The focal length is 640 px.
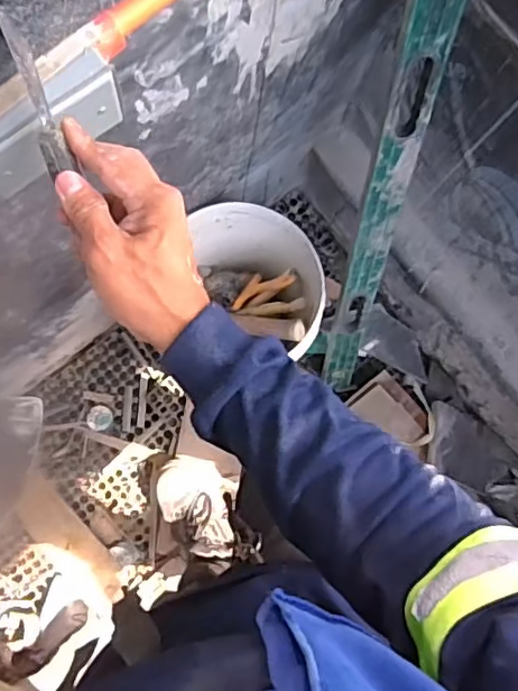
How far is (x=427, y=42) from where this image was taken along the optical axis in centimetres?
71.8

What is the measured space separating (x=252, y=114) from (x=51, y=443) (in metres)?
0.83

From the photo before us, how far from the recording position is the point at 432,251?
1.20 metres

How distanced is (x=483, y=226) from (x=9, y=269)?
2.387 ft

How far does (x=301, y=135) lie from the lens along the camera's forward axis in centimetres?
109.0

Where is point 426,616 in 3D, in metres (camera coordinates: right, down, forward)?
(0.080, 0.130, 0.315)

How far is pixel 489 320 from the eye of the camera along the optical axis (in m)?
1.21

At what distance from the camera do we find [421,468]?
370 millimetres

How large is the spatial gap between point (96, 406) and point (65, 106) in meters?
1.02

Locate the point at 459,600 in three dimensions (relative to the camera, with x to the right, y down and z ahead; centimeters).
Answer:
(9.1, 11.7, 30.3)

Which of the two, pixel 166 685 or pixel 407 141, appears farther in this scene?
pixel 407 141

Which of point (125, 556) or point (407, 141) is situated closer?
point (407, 141)

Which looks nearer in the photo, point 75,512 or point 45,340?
point 45,340

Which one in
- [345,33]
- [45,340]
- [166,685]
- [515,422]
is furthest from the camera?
[515,422]

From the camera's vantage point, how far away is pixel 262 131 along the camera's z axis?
937 mm

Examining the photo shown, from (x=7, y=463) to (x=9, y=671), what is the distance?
1132 mm

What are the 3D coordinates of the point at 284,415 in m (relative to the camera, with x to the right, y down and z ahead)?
(0.014, 0.040, 0.366)

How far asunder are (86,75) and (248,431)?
10.29 inches

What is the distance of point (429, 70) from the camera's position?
75.1cm

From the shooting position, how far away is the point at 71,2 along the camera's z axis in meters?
0.39

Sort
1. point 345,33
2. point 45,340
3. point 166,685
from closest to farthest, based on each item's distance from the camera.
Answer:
1. point 166,685
2. point 345,33
3. point 45,340

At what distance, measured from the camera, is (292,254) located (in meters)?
1.11

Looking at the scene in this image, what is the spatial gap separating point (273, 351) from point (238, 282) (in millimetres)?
843
